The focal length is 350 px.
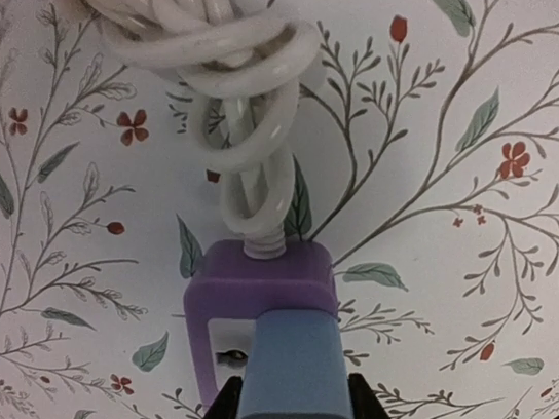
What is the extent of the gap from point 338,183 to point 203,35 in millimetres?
70

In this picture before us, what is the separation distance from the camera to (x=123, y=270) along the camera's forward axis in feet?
0.455

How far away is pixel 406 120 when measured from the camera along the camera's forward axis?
11.4 centimetres

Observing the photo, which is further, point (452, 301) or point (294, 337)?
point (452, 301)

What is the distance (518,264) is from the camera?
125 mm

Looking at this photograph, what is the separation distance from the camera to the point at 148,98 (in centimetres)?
11.8

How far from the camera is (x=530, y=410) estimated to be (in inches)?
5.88

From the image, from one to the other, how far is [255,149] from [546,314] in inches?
6.18

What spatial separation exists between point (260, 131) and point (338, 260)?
64mm

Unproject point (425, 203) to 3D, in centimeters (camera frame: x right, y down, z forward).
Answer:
(5.4, -0.2, 12.2)

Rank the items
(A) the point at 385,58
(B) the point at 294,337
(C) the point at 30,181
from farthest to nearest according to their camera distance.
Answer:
(C) the point at 30,181 > (A) the point at 385,58 > (B) the point at 294,337

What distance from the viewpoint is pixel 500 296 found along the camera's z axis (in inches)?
5.12

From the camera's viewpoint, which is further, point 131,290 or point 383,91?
point 131,290

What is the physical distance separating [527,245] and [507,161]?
0.129 feet

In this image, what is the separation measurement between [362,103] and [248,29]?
0.175ft

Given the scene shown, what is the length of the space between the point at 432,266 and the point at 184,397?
0.135 metres

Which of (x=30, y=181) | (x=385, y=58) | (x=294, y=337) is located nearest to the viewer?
(x=294, y=337)

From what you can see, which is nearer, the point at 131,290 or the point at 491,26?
the point at 491,26

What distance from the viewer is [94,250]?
5.41 inches

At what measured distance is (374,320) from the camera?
0.136 metres

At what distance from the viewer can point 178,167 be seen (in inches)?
4.91

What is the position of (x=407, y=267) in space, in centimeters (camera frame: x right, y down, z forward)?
(5.0, 2.3, 12.9)

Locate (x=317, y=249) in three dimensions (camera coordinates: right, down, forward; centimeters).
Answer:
(1.3, 1.4, 12.3)
